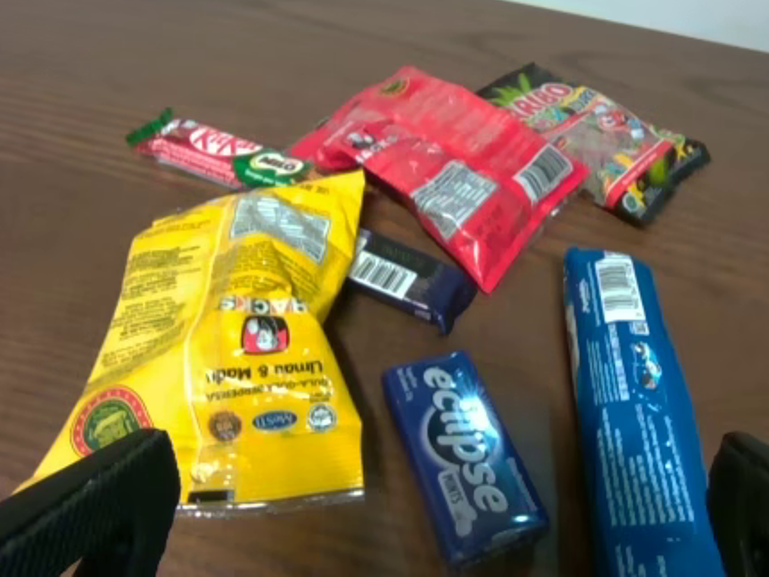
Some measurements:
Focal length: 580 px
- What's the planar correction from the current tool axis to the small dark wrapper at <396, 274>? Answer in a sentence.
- Shift 20 millimeters to the left and 59 millimeters down.
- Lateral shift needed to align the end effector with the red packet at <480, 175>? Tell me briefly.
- About 22 millimeters to the right.
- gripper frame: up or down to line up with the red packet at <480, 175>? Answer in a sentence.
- In the end effector's frame, pointing straight at the red packet at <480, 175> requires the gripper to move down.
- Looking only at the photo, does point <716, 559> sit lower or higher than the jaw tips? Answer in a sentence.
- Point <716, 559> is lower in the photo.
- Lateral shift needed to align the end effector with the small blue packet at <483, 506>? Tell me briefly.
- About 16 millimeters to the right.
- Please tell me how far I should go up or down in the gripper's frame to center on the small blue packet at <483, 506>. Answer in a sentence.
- The TCP, moving up or down in gripper coordinates to center on the small blue packet at <483, 506>, needs to go 96 millimeters down.
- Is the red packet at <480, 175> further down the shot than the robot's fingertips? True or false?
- False.
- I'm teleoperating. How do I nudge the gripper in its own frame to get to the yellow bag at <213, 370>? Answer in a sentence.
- In the tool frame, the offset from the fingertips to the yellow bag at <213, 370> is 78 millimeters to the left, 53 millimeters down and 93 millimeters forward.
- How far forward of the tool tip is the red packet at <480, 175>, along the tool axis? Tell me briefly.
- Something like 229 millimeters.
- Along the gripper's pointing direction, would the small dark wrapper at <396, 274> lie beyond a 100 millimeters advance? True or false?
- true
